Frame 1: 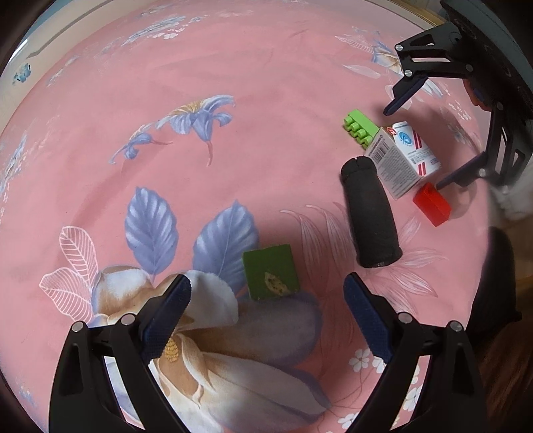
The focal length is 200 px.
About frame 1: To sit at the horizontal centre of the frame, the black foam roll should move left.
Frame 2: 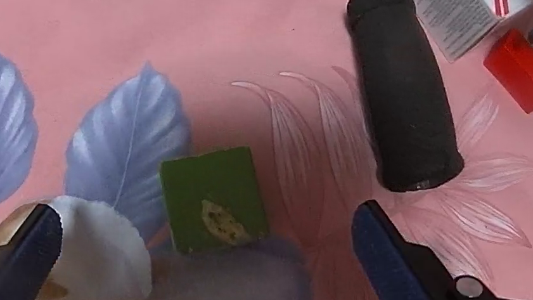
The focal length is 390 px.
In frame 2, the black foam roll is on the right.
